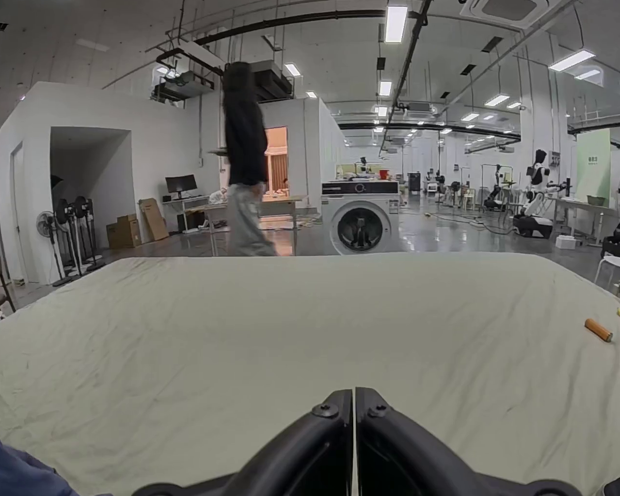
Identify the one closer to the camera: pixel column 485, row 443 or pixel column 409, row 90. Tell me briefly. Pixel column 485, row 443 is nearer the lens.
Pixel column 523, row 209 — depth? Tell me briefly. That's 3.82 m.
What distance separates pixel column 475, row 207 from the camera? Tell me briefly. Somewhere near 6.68 m.
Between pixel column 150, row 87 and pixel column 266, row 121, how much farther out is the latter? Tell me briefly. Pixel column 266, row 121 sits 1.57 m further back.
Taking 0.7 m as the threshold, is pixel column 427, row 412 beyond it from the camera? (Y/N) N
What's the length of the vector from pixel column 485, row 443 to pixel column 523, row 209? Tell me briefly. It comes to 5.13 m.
